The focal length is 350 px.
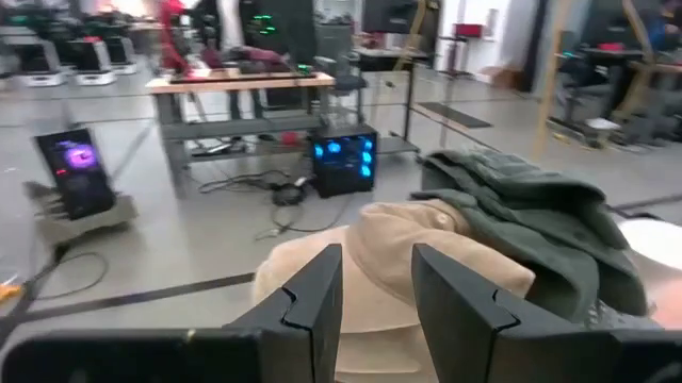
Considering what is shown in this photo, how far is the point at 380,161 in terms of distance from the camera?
10.950 feet

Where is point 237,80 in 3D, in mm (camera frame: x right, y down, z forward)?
(-721, -778, 2328)

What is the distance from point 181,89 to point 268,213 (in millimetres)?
982

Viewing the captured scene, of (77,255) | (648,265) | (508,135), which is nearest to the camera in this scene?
(648,265)

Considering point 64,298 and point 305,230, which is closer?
point 64,298

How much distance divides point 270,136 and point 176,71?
0.879 metres

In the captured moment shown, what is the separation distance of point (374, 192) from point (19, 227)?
238.8 centimetres

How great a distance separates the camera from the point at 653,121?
153.63 inches

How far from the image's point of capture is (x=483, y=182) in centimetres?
28.8

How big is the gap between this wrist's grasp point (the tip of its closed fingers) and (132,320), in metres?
1.805

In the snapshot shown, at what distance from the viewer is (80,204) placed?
2.023m

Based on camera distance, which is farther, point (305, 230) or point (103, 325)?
point (305, 230)

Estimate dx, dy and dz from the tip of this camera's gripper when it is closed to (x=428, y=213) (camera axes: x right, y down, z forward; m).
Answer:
(0.052, -0.006, 0.141)

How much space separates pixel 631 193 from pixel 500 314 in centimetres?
359.9

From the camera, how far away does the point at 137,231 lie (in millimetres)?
2178

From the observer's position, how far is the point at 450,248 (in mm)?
206

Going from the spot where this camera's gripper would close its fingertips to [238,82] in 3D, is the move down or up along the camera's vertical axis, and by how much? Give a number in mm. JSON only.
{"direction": "up", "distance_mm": 774}

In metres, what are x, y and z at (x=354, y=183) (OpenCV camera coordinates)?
(0.086, -0.093, 2.795)

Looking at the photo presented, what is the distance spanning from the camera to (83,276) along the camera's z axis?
1787mm

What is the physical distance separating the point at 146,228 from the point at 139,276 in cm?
50.7

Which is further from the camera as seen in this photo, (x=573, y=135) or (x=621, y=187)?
(x=573, y=135)

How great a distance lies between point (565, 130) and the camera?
167.82 inches

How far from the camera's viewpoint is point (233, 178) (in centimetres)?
287.8

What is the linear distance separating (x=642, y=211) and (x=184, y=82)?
3396 mm

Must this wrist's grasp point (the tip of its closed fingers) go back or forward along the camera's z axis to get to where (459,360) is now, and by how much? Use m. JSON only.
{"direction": "back", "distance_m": 0.037}

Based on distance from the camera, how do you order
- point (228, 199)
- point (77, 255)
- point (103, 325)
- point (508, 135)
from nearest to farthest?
1. point (103, 325)
2. point (77, 255)
3. point (228, 199)
4. point (508, 135)

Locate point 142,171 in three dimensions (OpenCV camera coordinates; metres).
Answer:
(-1.735, -0.200, 2.954)
